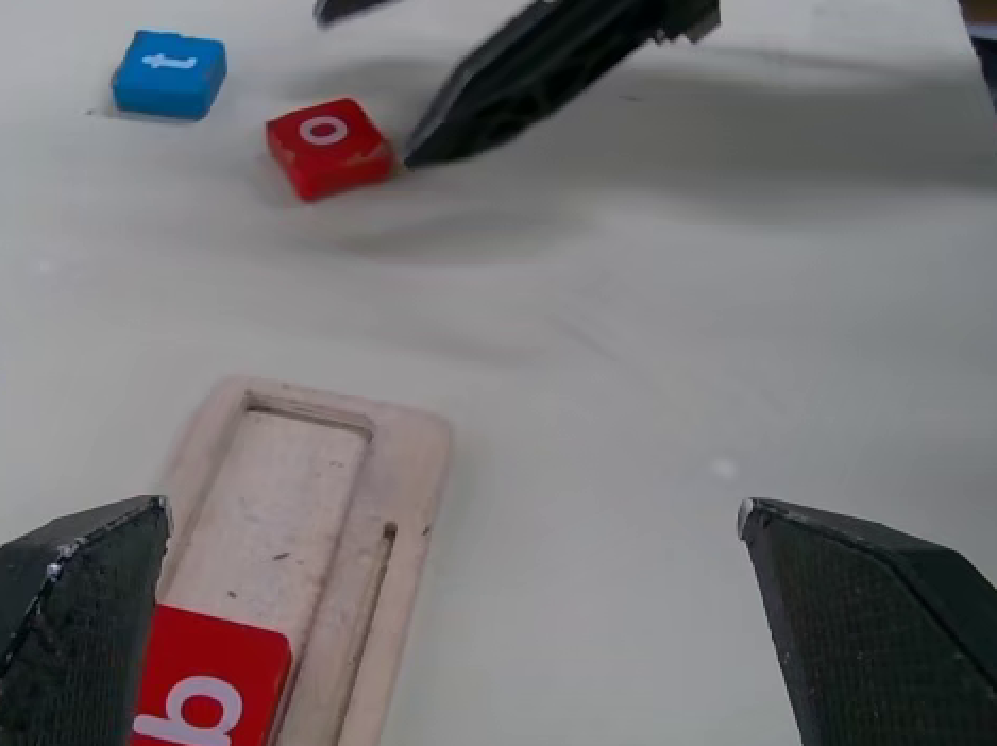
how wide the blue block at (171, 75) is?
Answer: 1.3 inches, roughly.
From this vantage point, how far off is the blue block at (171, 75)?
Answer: Maybe 10.3 inches.
